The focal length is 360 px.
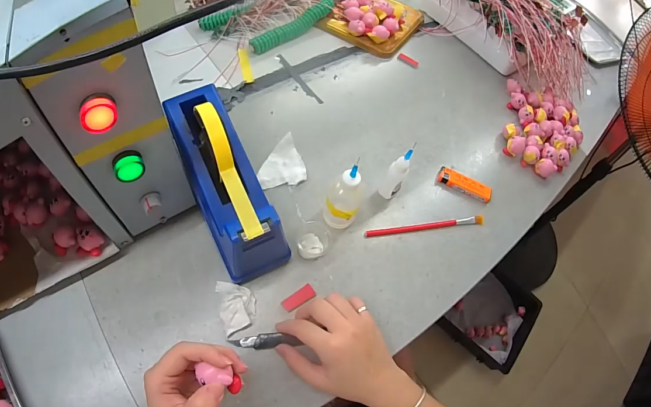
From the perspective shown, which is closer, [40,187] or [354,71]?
[40,187]

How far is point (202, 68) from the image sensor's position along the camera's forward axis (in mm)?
529

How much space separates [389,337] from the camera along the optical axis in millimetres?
378

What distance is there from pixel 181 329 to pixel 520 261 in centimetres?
129.2

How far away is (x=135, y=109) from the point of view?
0.777 feet

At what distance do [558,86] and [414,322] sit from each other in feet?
1.82

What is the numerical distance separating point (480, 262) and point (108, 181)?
1.411 ft

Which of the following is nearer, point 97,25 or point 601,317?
point 97,25

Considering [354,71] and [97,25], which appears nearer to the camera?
[97,25]

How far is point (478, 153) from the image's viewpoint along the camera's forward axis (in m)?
0.51

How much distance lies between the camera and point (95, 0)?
6.18 inches

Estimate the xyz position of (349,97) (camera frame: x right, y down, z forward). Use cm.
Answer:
(3.7, -16.0, 52.7)

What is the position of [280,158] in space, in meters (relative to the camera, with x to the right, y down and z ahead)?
(-0.057, -0.057, 0.455)

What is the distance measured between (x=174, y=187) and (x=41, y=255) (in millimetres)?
190

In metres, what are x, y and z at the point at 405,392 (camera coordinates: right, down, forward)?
(0.085, 0.190, 0.323)

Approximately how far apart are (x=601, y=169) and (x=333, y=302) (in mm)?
1010

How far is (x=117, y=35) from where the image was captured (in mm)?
174

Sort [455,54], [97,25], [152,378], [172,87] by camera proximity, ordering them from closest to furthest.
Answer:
1. [97,25]
2. [152,378]
3. [172,87]
4. [455,54]

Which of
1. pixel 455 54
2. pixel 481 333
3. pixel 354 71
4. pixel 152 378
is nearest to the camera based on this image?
pixel 152 378

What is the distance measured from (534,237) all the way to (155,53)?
1429 mm

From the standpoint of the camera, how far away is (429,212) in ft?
1.48

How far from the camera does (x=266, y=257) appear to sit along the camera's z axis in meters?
0.36

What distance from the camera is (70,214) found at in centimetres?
34.3
